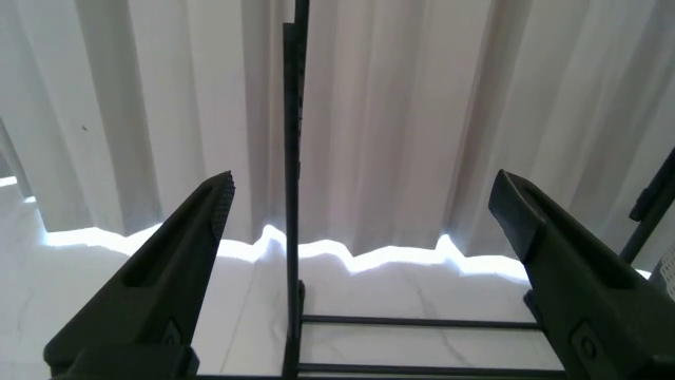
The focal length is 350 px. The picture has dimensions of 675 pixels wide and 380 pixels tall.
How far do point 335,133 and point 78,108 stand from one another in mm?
653

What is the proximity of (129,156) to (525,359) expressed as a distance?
119.1 centimetres

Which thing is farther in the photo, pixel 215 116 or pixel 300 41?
pixel 215 116

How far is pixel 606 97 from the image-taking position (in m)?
0.877

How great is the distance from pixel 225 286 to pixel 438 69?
820 millimetres

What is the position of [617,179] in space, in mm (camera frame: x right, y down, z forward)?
(825, -36, 997)

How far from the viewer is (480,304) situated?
1.022 m

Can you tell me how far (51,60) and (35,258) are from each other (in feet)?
1.851

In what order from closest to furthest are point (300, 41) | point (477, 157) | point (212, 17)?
1. point (300, 41)
2. point (212, 17)
3. point (477, 157)

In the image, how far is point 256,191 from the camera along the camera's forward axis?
1.039 m

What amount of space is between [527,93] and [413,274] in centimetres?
61.3

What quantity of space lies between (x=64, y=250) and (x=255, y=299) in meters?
0.596

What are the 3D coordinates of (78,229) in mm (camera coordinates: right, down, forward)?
(-768, 112, 1025)

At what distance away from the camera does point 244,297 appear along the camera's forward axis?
3.146 feet

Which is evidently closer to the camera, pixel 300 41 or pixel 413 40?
pixel 300 41

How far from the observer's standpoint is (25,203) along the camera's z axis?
112.1 centimetres

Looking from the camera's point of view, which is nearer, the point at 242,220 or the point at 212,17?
the point at 212,17

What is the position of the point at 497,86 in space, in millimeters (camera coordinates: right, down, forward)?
(420, -275, 887)

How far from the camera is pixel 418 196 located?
1034 millimetres

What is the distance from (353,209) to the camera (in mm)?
1043

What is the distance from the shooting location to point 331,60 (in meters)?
0.855

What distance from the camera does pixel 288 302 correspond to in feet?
2.517

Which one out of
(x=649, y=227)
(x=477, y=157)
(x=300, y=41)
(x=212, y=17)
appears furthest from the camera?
(x=477, y=157)
